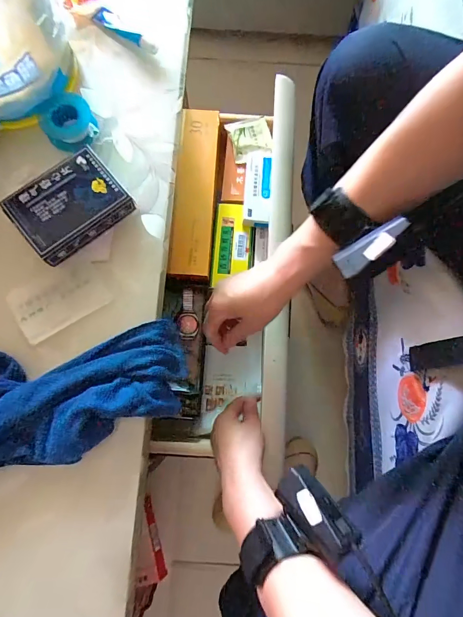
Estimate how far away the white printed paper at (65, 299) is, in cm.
34.6
